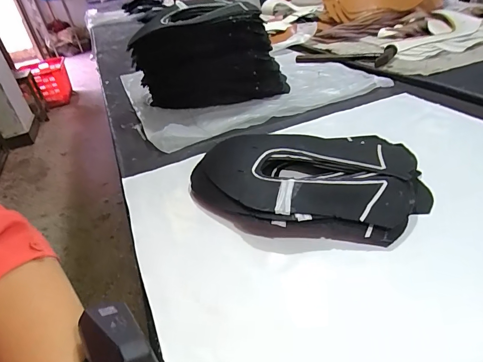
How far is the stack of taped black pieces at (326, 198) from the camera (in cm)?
41.8
